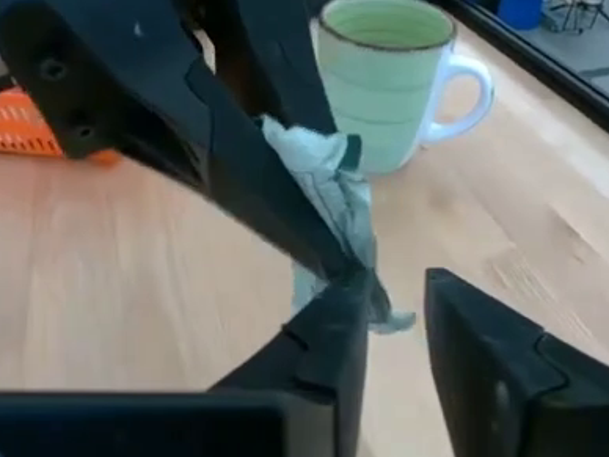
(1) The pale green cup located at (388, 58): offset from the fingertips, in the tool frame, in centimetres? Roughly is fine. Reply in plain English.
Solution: In the end effector's own frame, reaching the pale green cup located at (388, 58) takes a move of 2 centimetres right, 3 centimetres up and 21 centimetres forward.
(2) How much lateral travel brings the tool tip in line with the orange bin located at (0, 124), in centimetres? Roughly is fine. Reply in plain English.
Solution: With respect to the gripper tips, the lateral displacement of the orange bin located at (0, 124) is 24 centimetres left.
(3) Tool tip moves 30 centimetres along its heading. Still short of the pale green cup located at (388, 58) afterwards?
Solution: Nope
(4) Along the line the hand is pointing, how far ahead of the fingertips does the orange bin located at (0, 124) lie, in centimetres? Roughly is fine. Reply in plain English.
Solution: Along where the gripper points, the separation between its tips and the orange bin located at (0, 124) is 23 centimetres.
